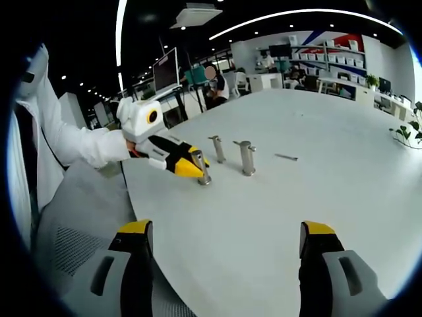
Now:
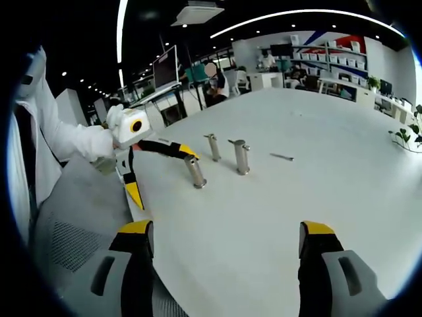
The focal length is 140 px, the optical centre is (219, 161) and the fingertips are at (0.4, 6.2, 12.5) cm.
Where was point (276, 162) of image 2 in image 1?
[281, 162]
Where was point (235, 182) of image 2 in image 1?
[240, 183]
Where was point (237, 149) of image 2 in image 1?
[242, 150]
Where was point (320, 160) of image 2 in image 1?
[322, 160]
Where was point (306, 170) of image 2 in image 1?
[310, 169]
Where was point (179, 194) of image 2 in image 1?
[183, 195]
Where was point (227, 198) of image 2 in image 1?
[234, 199]
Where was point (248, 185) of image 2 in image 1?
[252, 186]
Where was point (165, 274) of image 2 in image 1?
[172, 276]
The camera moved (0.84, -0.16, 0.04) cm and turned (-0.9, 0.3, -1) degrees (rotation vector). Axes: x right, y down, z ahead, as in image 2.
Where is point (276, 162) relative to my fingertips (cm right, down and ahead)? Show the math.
Match in image 1: (281, 162)
Lens distortion: small
With the camera's turn undone = (281, 162) rotated by (0.9, -0.3, 1) degrees = (280, 161)
Parallax in x = 280 − 276 = 4 px, too small to triangulate
Depth ≈ 26.9 cm
Right of the camera ≈ 11.7 cm
Down from the camera ≈ 0.1 cm
Offset = (right, down, depth) − fingertips = (11.7, 0.1, 26.9) − (0.4, 6.2, 12.5) = (11.3, -6.1, 14.4) cm
Would closing now pinch that exact spot? no
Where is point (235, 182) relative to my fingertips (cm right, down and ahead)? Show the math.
Match in image 1: (240, 183)
Lens distortion: small
With the camera's turn undone = (240, 183) rotated by (0.9, -0.3, 1) degrees = (239, 181)
Parallax in x = 239 − 235 = 4 px, too small to triangulate
Depth ≈ 24.9 cm
Right of the camera ≈ 3.0 cm
Down from the camera ≈ 3.7 cm
Offset = (right, down, depth) − fingertips = (3.0, 3.7, 24.9) − (0.4, 6.2, 12.5) = (2.6, -2.5, 12.4) cm
Would closing now pinch that exact spot? no
